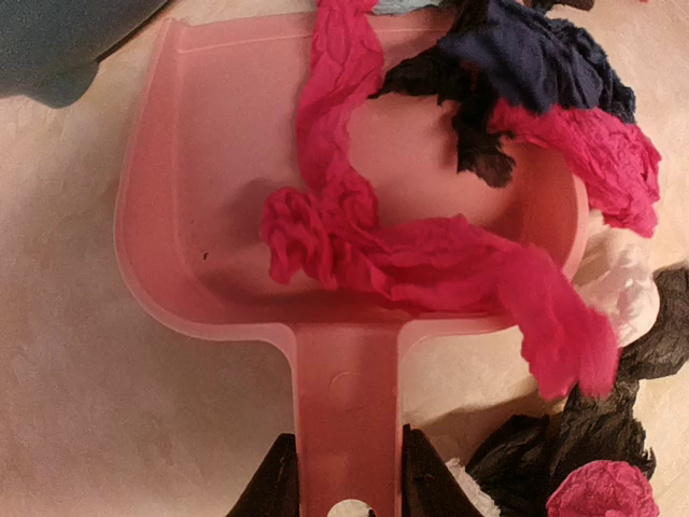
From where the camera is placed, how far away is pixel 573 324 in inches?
2.66

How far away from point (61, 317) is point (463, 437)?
0.165 meters

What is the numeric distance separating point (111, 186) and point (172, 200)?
0.037m

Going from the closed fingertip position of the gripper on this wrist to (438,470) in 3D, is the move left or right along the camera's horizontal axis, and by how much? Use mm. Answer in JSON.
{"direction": "right", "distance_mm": 19}

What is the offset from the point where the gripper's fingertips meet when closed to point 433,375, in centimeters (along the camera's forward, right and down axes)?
(2.5, 2.7, -1.3)

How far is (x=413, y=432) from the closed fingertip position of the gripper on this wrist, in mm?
19

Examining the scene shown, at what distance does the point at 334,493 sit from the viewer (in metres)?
0.075

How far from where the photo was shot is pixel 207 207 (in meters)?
0.122

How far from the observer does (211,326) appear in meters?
0.087

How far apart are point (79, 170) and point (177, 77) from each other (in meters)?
0.060

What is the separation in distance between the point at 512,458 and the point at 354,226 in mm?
86

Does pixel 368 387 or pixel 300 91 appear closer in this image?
pixel 368 387

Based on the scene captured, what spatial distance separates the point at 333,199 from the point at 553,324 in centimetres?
6.8

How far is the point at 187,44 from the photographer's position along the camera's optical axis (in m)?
0.130

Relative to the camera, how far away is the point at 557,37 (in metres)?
0.090

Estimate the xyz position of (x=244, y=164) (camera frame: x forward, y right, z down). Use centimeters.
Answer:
(12.4, -3.4, -3.2)

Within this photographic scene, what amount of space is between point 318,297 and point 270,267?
1.6cm

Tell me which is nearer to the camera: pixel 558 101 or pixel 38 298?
pixel 558 101

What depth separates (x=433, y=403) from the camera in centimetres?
11.8

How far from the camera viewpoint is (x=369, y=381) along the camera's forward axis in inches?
3.09

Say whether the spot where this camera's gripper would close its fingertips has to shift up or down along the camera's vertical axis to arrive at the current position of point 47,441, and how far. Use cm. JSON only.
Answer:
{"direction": "down", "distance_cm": 3.5}

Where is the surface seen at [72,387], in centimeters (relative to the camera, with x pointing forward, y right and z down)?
(12.6, -11.6, 5.4)

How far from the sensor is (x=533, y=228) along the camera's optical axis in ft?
0.351

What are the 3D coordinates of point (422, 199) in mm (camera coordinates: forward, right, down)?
(118, 24, -19)

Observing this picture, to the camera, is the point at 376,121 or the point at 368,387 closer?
the point at 368,387
